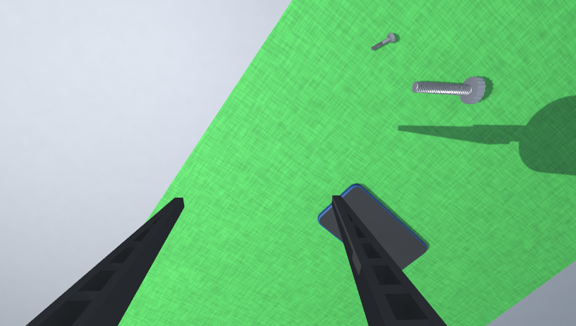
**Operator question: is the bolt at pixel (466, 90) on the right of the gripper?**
Yes.

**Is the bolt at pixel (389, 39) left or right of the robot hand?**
right

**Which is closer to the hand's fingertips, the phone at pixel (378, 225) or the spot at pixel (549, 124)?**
phone at pixel (378, 225)

